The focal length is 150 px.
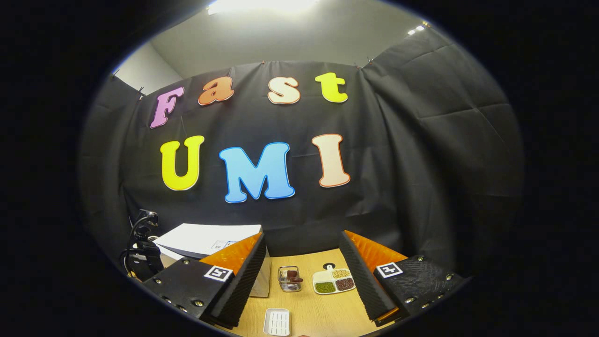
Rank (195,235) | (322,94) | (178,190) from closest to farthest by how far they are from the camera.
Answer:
1. (195,235)
2. (178,190)
3. (322,94)

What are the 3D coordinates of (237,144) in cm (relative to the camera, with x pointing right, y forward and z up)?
(-30.3, 67.7, 15.0)

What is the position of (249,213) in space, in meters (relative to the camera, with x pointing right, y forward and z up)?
(-0.241, 0.666, -0.226)

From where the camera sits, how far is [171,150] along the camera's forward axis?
59.7cm

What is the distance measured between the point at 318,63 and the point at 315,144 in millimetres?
717

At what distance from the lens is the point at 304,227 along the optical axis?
69.2cm

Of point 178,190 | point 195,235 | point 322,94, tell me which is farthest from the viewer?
point 322,94

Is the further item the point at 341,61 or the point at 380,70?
the point at 341,61

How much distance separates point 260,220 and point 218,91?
85.1cm

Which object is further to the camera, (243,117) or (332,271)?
(243,117)

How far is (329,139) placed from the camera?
74.7 cm

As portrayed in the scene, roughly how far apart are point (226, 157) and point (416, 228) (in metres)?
1.043

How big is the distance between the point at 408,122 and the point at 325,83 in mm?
557

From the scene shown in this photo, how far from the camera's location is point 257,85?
71.2 cm

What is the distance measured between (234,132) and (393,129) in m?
0.831

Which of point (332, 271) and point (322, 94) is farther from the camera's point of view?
point (322, 94)

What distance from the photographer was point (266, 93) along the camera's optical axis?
0.717 meters

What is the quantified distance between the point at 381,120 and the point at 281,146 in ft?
1.975

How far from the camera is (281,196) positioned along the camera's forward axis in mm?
694

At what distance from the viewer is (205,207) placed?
2.068ft

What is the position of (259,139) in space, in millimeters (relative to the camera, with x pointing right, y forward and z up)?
(-193, 697, 178)

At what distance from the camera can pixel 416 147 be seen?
1.847 ft

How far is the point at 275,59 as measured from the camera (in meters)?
0.771
